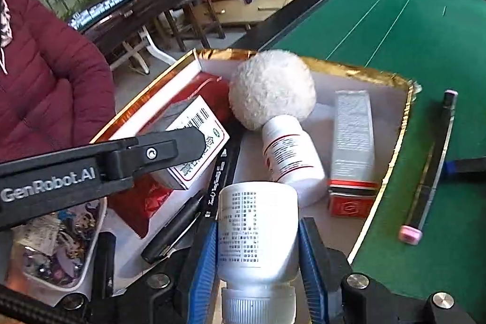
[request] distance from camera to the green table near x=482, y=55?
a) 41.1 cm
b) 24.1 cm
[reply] b
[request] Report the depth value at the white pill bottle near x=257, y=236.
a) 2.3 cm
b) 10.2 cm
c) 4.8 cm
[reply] b
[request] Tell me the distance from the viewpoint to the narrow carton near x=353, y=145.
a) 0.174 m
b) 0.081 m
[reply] a
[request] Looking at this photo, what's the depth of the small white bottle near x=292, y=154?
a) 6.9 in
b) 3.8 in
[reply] a
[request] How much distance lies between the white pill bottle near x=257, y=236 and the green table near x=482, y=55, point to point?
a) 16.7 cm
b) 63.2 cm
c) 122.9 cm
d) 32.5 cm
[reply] d
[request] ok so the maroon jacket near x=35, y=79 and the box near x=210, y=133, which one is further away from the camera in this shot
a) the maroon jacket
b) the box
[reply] a
